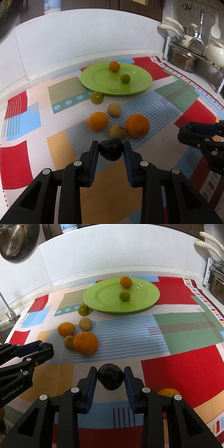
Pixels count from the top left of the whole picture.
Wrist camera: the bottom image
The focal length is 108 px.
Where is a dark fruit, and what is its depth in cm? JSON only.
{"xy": [110, 379], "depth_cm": 10.5}
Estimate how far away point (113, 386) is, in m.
0.108
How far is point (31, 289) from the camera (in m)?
0.360
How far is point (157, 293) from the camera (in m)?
0.256
